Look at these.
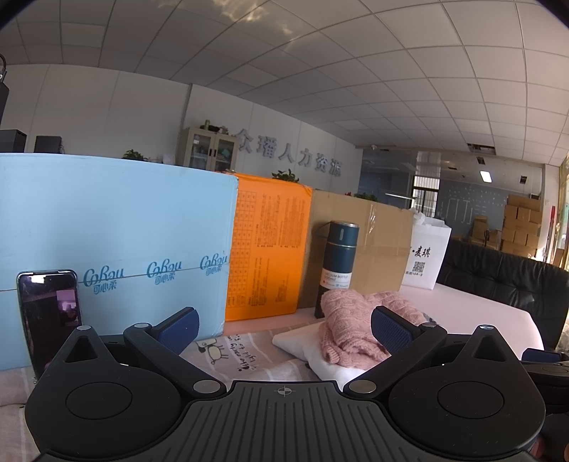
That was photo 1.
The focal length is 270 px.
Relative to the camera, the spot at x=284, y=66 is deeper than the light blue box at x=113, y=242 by 2.5 m.
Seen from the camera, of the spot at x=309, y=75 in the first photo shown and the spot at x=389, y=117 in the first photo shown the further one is the spot at x=389, y=117 in the first photo shown.
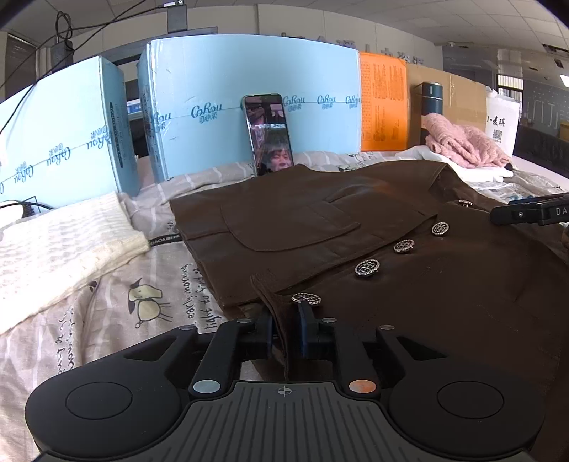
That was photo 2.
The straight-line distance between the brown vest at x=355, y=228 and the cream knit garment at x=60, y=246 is 0.3 m.
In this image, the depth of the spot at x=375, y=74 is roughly 0.6 m.
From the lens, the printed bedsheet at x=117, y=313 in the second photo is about 0.2 m away.
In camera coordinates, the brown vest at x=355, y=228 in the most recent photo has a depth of 0.3 m.
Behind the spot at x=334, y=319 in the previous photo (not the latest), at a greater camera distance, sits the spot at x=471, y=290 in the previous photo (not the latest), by 1.2 m.
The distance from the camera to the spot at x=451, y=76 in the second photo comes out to 0.6 m.
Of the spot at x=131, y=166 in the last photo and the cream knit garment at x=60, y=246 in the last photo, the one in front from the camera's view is the cream knit garment at x=60, y=246 in the last photo.
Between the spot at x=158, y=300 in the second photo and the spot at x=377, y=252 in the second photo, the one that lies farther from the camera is the spot at x=377, y=252 in the second photo.
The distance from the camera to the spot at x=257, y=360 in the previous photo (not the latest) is 0.4 m.
